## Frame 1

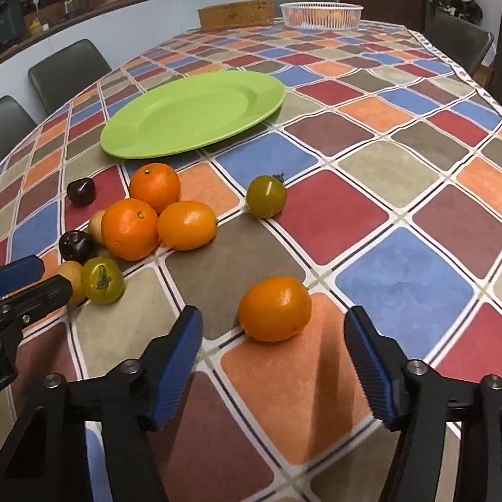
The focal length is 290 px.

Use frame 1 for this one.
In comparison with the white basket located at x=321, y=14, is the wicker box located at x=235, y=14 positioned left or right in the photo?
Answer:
left
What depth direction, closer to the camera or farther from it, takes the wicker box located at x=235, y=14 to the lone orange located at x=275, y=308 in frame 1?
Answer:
closer
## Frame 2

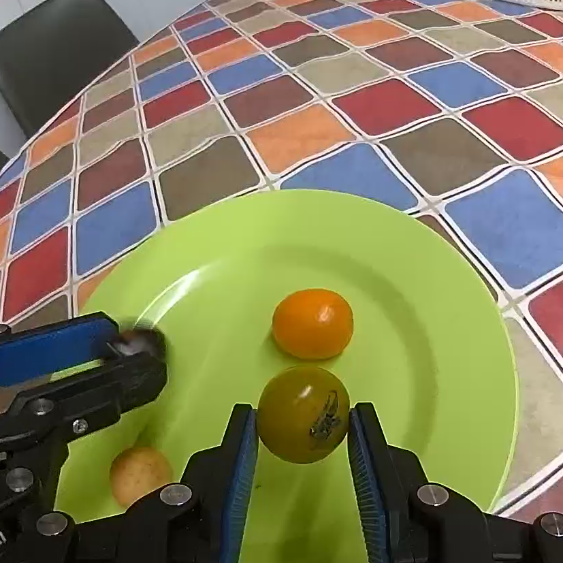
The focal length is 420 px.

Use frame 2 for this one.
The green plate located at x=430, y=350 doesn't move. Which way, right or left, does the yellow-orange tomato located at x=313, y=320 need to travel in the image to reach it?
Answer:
right
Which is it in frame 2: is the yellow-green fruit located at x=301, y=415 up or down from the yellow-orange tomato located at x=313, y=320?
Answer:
down
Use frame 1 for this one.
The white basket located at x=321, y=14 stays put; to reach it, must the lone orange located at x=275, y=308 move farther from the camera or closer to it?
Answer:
farther
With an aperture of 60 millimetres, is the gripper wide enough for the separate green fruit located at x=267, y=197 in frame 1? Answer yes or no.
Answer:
Yes
